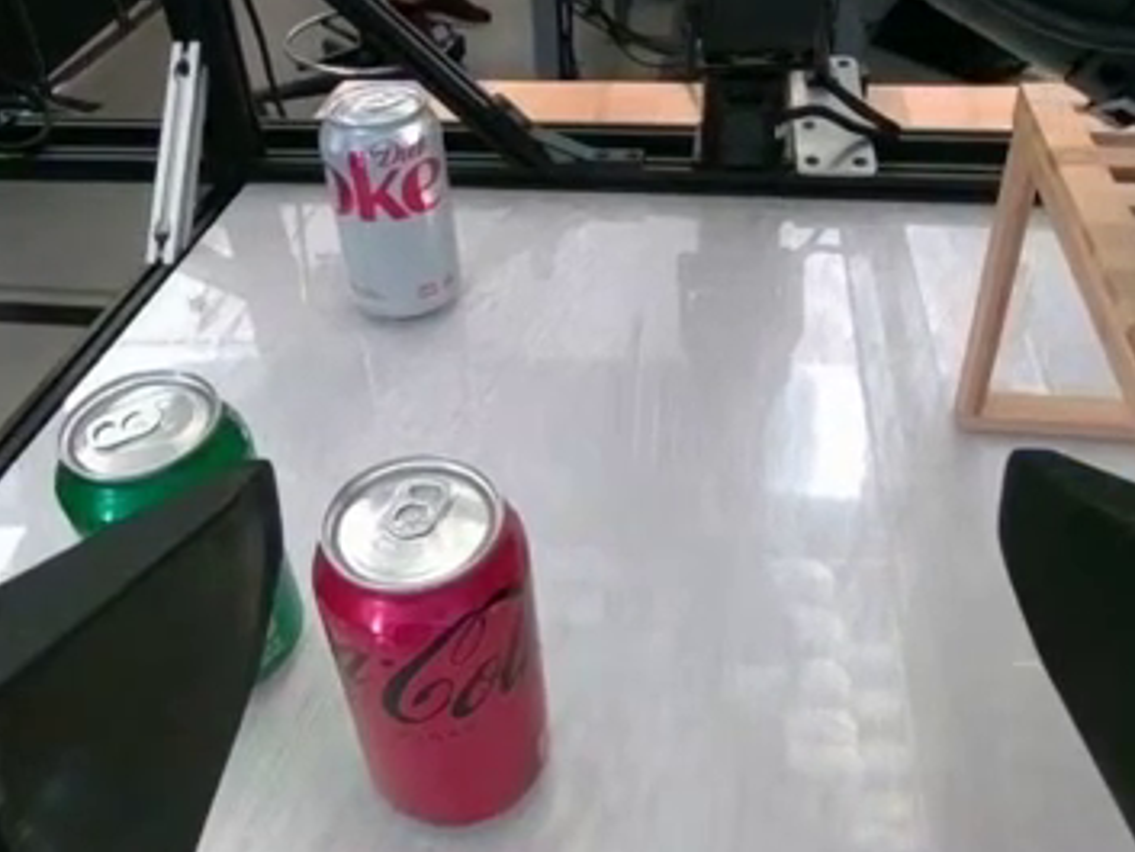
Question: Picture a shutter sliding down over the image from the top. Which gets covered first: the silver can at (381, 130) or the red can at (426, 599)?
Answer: The silver can

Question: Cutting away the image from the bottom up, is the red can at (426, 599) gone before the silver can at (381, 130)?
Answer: Yes

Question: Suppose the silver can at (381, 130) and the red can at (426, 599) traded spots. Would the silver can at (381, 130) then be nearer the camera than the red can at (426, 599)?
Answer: Yes

